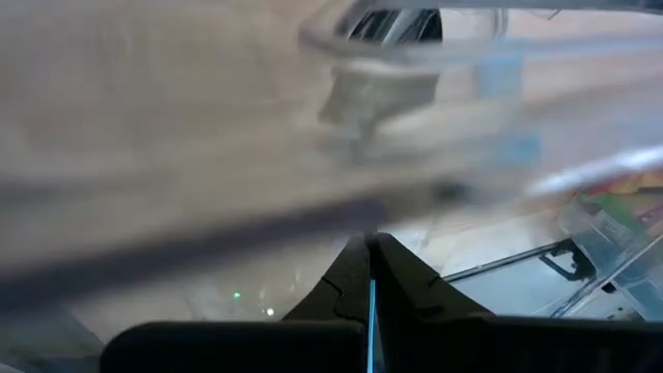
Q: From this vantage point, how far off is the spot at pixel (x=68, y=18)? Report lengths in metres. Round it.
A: The depth is 0.09 metres.
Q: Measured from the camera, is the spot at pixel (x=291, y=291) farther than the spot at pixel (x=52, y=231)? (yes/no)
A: yes
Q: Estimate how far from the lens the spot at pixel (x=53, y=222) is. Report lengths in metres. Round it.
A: It's 0.13 metres away.
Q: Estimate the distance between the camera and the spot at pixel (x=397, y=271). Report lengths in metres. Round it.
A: Roughly 0.08 metres from the viewpoint.
